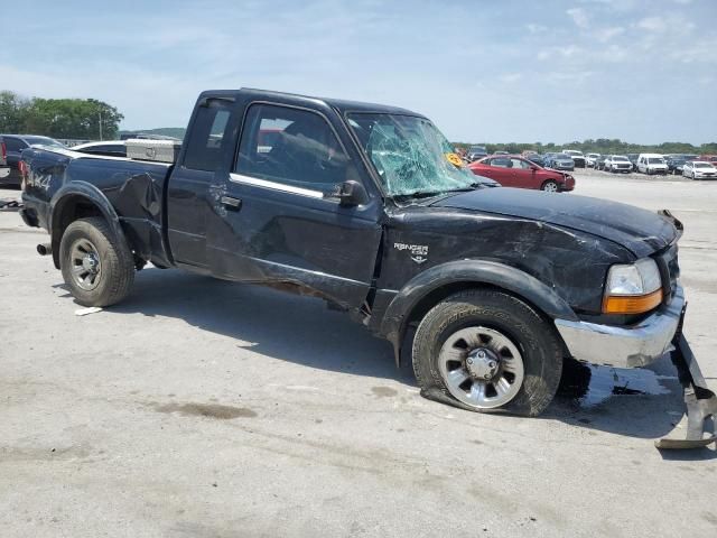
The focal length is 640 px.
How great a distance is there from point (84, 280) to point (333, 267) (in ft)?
9.70

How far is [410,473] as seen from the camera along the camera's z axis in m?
3.29

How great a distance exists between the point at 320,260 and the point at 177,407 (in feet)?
4.38

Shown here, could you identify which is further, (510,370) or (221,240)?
(221,240)

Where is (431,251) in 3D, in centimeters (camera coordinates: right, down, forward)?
(46, -11, 400)

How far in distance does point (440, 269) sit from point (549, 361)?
0.84m

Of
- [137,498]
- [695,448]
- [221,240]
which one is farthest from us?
[221,240]

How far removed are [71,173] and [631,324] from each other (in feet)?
16.3

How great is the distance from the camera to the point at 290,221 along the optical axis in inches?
176

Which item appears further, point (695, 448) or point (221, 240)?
point (221, 240)

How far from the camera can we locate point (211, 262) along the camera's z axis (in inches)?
195

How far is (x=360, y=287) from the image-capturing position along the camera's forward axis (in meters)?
4.25

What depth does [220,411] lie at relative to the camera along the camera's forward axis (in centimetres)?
397

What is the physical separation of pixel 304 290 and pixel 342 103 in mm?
1385

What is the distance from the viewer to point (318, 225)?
4.36m

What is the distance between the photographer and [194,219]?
16.4ft

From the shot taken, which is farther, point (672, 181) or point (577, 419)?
point (672, 181)

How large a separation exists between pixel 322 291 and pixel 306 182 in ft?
2.58

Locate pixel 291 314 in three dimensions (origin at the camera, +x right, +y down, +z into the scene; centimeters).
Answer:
(-64, 43, 608)

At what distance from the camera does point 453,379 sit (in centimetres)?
403

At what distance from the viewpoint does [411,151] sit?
15.5 feet

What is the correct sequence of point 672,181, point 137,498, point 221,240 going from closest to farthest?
1. point 137,498
2. point 221,240
3. point 672,181

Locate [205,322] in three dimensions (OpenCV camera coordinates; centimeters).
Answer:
(-140, 49, 581)
